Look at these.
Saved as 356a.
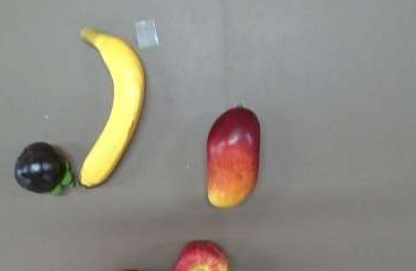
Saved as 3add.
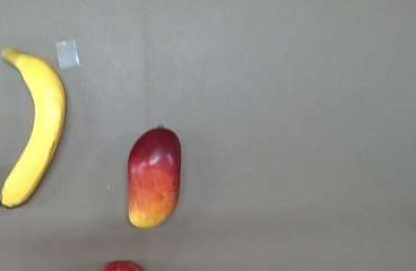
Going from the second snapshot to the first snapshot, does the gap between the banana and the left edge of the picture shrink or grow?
grow
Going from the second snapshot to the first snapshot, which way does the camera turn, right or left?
left
